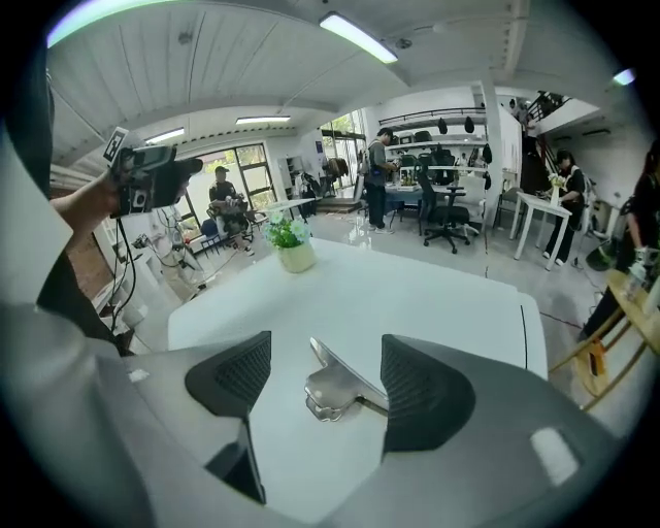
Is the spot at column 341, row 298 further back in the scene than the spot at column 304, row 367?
yes
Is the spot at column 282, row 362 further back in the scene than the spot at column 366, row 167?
no
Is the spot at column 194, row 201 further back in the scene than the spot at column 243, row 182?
no
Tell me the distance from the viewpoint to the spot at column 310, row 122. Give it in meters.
3.76 m
